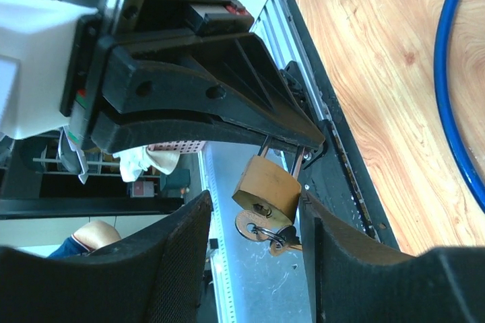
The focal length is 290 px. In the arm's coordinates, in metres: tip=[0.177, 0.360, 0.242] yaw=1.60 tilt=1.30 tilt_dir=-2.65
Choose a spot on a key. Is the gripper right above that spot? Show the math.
Key: at (254, 225)
Spot straight below the gripper: (472, 203)
Error right in the picture ≈ 0.005 m, ignoring height (the point only appears left of the landing spot because of the viewpoint)
Error up in the picture ≈ -0.014 m
Picture right, in the arm's axes = (cos(yaw), sin(yaw)) = (cos(1.60), sin(1.60)) = (-0.029, 1.000)
Picture up, in the arm's axes = (-sin(yaw), cos(yaw)) = (-1.000, -0.029)
Move = error right × picture right + error up × picture up = 0.005 × (-0.029, 1.000) + (-0.014) × (-1.000, -0.029) = (0.014, 0.005) m
Target = tip + move = (0.177, 0.360) + (0.014, 0.005) = (0.191, 0.365) m
Distance to move = √(0.014² + 0.005²) = 0.015 m
Lined up (within 0.02 m)? 0.015 < 0.02, so yes
